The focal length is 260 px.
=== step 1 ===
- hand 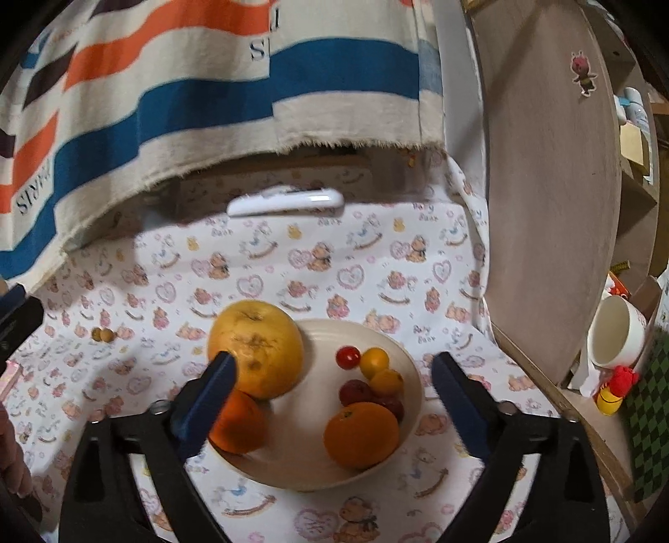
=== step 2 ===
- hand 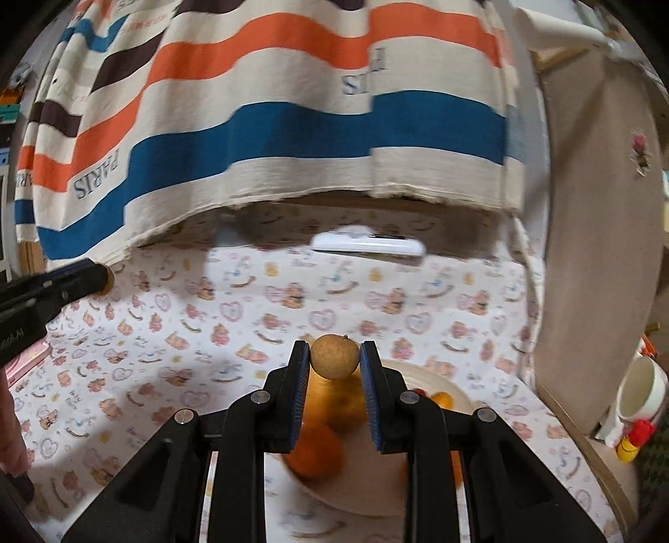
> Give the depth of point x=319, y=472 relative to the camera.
The range from the camera to point x=319, y=472 is 0.14 m.
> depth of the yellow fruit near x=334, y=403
The range from the camera to the yellow fruit near x=334, y=403 is 0.18 m.
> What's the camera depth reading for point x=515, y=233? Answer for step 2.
The camera is separated from point x=515, y=233 by 0.32 m.
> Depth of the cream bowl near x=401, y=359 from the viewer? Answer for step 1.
The scene depth at the cream bowl near x=401, y=359 is 0.23 m.
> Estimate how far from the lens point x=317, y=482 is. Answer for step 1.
Relative to the camera, point x=317, y=482 sits at a depth of 0.13 m.
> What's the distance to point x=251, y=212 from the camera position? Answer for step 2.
The image puts point x=251, y=212 at a depth of 0.34 m.
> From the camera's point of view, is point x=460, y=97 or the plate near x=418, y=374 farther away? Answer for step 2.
For the plate near x=418, y=374 versus point x=460, y=97, the deeper object is the plate near x=418, y=374.
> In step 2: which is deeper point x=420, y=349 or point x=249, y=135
In terms of distance to the camera, between point x=420, y=349 and point x=249, y=135 the larger belongs to point x=420, y=349.
